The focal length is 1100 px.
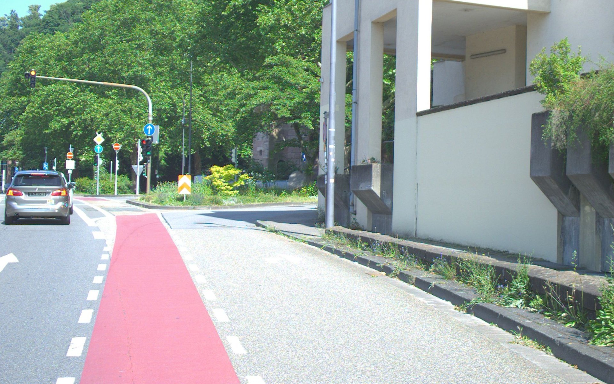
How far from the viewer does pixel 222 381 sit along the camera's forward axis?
8.14m

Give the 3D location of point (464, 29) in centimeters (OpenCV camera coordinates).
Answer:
(430, -423, 2948)

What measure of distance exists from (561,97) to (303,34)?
1811 inches

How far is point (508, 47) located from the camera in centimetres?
2920

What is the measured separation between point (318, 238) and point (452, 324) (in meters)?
13.4

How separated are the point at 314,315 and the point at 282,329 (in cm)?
120

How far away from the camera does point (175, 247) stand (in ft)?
71.8

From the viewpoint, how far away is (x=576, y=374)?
8.69 m

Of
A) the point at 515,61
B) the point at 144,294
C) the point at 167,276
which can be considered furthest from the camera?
the point at 515,61

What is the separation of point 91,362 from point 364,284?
6668mm

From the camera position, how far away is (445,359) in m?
9.15

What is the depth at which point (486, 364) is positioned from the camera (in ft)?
29.4

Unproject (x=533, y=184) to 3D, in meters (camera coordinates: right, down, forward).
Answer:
(3.93, -0.06, 18.88)

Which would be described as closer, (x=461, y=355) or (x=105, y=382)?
(x=105, y=382)

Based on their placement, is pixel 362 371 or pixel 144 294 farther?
pixel 144 294

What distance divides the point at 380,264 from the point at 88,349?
8934 millimetres

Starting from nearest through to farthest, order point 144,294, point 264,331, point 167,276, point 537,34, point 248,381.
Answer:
point 248,381
point 264,331
point 144,294
point 167,276
point 537,34

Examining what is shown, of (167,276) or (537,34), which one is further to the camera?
(537,34)

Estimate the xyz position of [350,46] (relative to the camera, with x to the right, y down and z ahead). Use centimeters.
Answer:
(130, -403, 3132)

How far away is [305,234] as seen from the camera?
26.4 meters

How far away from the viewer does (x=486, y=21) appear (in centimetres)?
2799

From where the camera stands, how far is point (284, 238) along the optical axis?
25953mm

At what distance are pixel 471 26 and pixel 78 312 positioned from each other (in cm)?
1885
